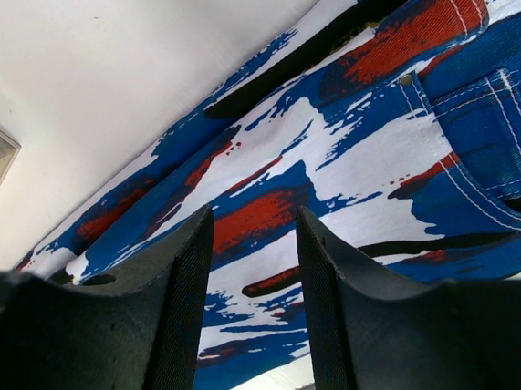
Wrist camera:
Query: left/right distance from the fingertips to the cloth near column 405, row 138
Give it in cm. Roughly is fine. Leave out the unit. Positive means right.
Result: 9
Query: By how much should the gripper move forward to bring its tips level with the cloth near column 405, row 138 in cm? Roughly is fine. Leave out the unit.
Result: 6
